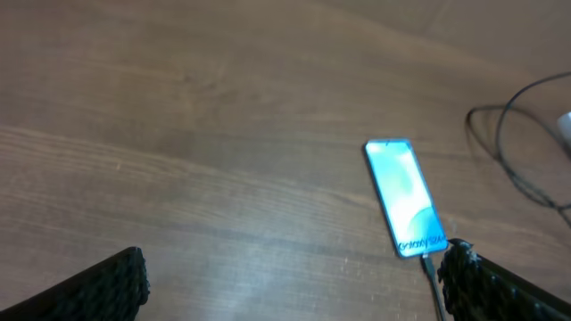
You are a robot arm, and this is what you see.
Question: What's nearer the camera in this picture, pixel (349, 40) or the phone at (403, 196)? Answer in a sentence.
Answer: Pixel (349, 40) and the phone at (403, 196) differ in depth, and the closer of them is the phone at (403, 196).

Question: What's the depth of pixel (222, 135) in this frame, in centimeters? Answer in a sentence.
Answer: The distance from the camera to pixel (222, 135) is 36.1 centimeters.

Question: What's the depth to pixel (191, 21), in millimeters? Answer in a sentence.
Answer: In this image, the depth of pixel (191, 21) is roughly 431 millimeters.

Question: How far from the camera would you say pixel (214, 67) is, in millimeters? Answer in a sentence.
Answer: The distance from the camera to pixel (214, 67) is 404 millimeters.

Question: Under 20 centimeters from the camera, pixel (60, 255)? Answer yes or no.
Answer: no

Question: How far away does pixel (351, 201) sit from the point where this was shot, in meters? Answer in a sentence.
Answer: Pixel (351, 201) lies at roughly 0.368 meters from the camera.

